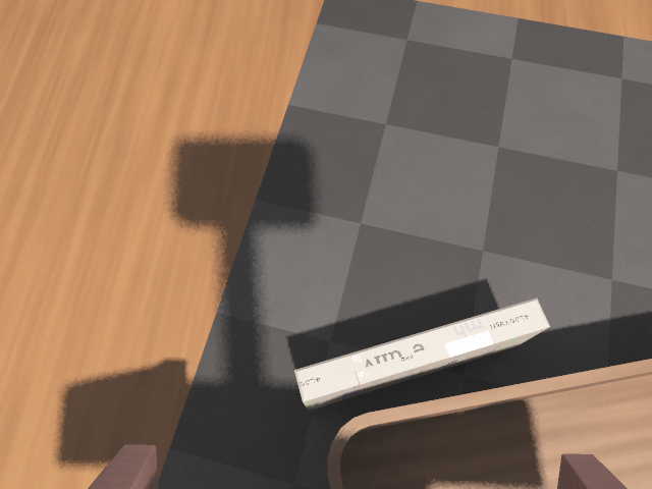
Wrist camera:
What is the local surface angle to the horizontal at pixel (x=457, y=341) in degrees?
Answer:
~0 degrees.
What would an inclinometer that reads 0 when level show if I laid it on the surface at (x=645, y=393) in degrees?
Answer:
~0 degrees.
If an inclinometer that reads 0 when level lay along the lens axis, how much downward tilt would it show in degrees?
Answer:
~68 degrees.
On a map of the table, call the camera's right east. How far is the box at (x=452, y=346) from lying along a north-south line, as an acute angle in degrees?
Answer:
~76 degrees.
